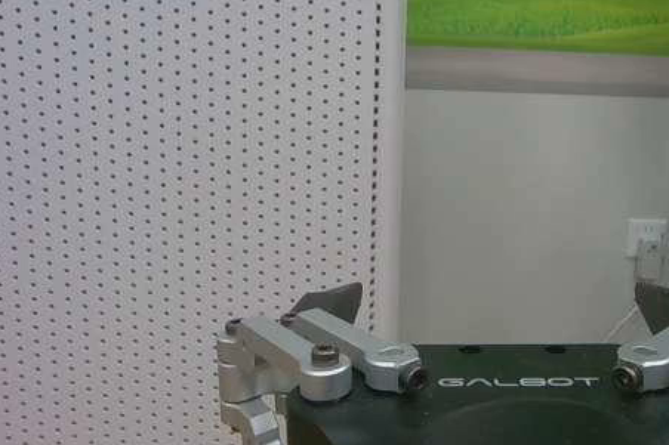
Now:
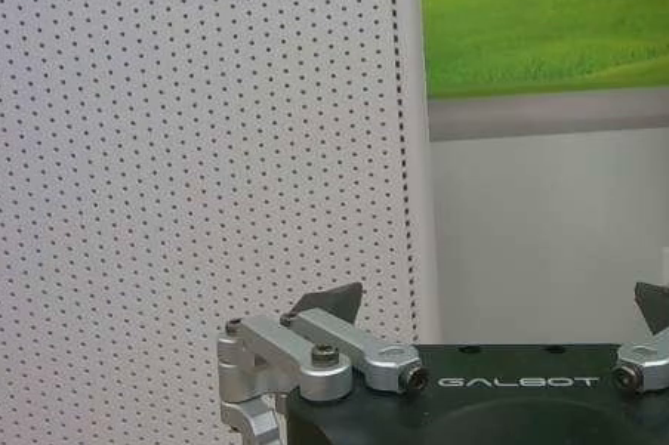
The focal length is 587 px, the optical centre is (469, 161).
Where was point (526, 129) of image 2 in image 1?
[503, 85]
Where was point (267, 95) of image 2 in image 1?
out of view
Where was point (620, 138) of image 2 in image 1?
[597, 103]
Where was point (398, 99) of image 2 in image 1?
[377, 4]
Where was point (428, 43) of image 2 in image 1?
out of view
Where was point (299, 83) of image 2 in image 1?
out of view
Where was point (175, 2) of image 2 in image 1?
out of view
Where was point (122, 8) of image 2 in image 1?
out of view
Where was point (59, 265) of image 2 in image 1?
out of view
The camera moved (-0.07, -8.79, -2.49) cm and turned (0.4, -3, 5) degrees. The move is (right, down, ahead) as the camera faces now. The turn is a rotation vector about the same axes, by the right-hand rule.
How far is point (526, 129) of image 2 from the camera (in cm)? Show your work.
In image 1: (503, 85)
Lens distortion: small
With the camera's turn undone = (503, 85) rotated by (-0.4, 3, -5) degrees = (527, 85)
Disparity in y = 85 - 129 = -44 px
Pixels from centre = 85 - 161 = -76 px
Depth = (focal length × move down - pixels from centre × move ahead) / disparity = (587 × (-8.79) - (-76) × (-2.49)) / (-44) = (-5159.73 - 189.24) / (-44) = -5348.97 / (-44) = 121.6 cm
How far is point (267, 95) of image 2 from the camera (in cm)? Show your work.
In image 1: out of view, so can't triangulate
Depth by eye ≈ 64.5 cm
